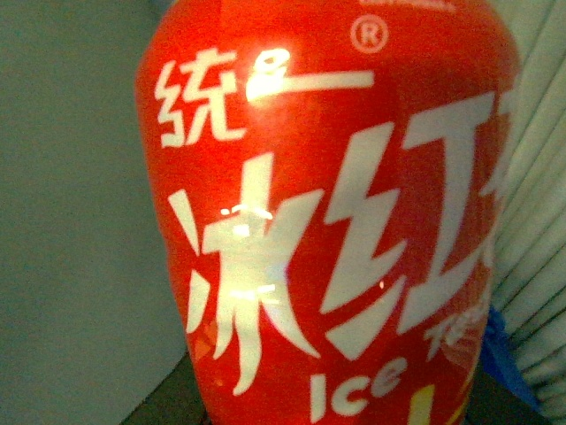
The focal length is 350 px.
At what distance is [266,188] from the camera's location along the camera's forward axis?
0.057 meters

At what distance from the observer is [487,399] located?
0.208 ft

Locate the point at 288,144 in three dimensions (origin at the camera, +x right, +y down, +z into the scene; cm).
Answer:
(0.1, -1.1, 5.5)

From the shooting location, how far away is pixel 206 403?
0.208 ft

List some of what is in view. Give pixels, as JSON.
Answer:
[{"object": "drink", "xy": [327, 222]}]

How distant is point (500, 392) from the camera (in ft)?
0.213

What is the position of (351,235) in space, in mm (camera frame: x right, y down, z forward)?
(11, 3, 57)

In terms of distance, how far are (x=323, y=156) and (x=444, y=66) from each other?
1.00 inches

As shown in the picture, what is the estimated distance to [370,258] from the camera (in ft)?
0.192

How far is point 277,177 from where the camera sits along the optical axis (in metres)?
0.056

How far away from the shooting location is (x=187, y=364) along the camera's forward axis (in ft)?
0.235

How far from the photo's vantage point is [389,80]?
0.180 feet
